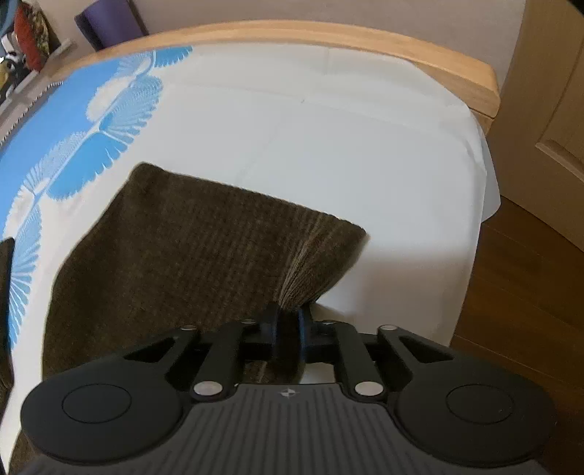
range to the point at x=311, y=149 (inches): 8.9
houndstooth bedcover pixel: can't see any houndstooth bedcover
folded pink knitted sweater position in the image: not found
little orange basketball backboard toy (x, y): little orange basketball backboard toy not visible
